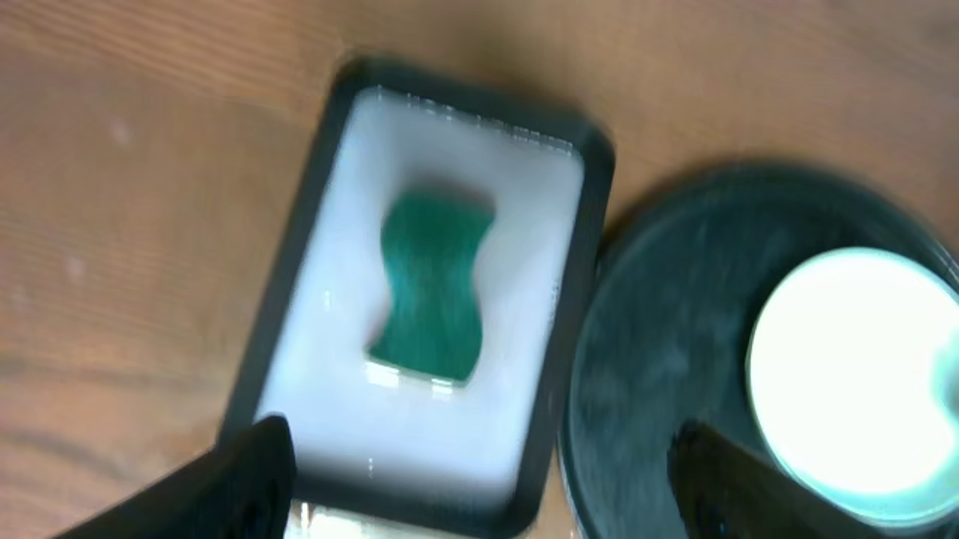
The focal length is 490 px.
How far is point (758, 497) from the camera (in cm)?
6.6
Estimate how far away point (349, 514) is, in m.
0.30
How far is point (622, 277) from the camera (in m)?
0.35
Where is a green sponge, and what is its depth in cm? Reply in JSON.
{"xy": [432, 285], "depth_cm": 30.3}
